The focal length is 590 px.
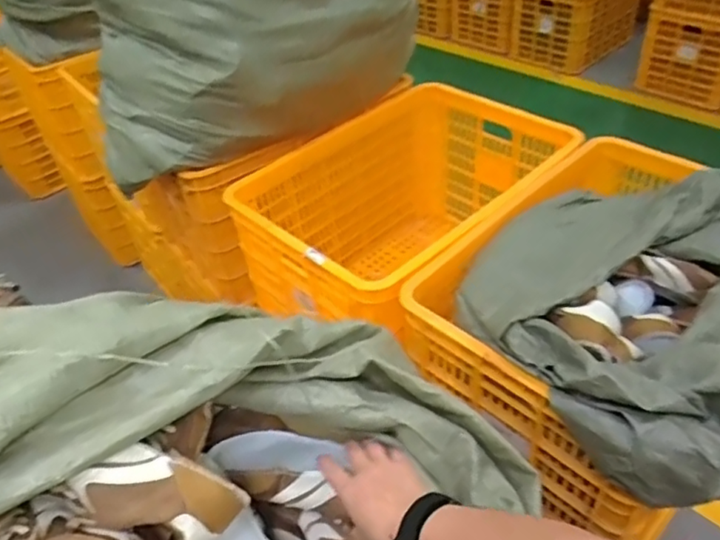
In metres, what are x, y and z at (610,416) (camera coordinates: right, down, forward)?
(0.286, 0.167, 0.678)

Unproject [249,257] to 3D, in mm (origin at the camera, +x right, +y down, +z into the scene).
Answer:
(-221, -24, 1185)

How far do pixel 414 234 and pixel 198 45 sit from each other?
75.8 cm

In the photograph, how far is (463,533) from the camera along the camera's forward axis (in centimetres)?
44.8

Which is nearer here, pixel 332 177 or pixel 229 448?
pixel 229 448

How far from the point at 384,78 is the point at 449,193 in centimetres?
38.5

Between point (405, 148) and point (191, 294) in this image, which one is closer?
point (405, 148)

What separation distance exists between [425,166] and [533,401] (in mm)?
866

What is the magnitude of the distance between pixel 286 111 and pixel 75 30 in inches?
34.71

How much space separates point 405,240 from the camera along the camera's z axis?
154.5 centimetres

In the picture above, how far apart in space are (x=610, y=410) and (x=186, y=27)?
0.863 metres

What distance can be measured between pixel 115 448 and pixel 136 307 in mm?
136

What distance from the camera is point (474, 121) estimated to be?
1.339 metres

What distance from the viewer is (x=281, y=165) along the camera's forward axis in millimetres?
1197

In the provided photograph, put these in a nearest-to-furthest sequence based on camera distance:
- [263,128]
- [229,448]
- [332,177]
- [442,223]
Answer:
[229,448], [263,128], [332,177], [442,223]

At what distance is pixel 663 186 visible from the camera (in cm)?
116.9

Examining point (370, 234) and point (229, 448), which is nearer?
point (229, 448)

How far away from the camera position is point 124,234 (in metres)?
2.008

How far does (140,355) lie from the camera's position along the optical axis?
1.642ft

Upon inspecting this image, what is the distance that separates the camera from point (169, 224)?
4.870ft

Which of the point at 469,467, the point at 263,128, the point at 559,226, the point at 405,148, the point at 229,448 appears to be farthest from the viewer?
the point at 405,148

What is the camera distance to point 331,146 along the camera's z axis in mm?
1266

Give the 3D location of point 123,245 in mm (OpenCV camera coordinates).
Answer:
(-818, -83, 2061)
